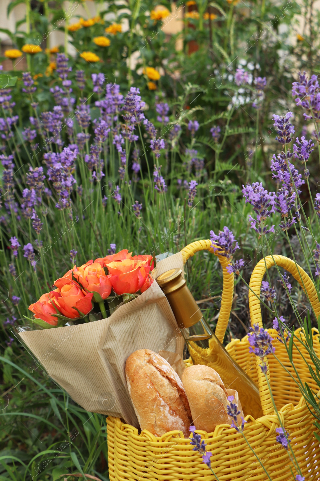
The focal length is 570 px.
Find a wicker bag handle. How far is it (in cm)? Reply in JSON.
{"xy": [226, 283], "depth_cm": 87.5}
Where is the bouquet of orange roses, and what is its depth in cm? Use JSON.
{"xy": [101, 329], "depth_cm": 71.8}
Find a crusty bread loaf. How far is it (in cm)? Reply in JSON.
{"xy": [156, 393], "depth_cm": 74.9}
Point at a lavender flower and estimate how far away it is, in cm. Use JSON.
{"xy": [259, 206], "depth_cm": 67.3}
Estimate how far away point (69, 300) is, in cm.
73.8
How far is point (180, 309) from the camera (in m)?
0.800
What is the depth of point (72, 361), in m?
0.734
